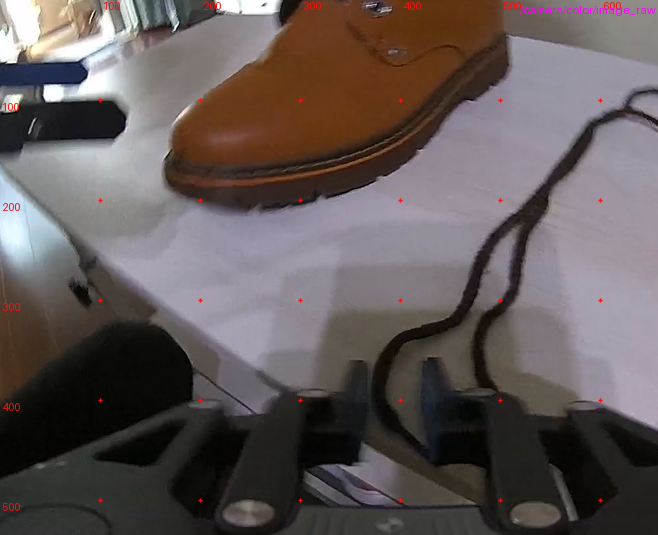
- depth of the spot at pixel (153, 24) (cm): 331.0
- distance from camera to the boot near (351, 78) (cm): 24.2
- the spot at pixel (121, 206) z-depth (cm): 28.5
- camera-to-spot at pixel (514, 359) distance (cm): 16.1
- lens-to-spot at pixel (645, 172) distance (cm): 22.1
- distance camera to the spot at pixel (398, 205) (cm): 23.7
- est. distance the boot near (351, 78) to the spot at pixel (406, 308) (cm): 12.7
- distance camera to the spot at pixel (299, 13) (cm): 25.1
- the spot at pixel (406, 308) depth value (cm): 18.9
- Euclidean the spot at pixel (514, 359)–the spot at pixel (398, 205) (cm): 10.3
